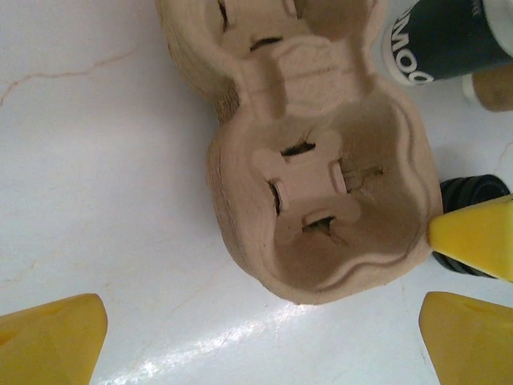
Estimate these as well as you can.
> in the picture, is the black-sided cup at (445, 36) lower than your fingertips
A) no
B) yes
A
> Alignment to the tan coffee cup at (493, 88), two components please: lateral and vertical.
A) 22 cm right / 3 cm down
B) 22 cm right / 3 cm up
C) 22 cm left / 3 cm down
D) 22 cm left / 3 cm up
B
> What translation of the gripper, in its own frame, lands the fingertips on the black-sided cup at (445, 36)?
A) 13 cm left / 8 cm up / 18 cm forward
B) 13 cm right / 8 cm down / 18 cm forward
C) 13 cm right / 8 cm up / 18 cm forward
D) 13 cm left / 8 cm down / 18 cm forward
C
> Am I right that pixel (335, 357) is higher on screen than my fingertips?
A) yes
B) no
B
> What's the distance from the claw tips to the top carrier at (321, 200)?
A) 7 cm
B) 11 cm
B
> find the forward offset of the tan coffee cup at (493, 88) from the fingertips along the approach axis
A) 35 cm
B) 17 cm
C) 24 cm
C
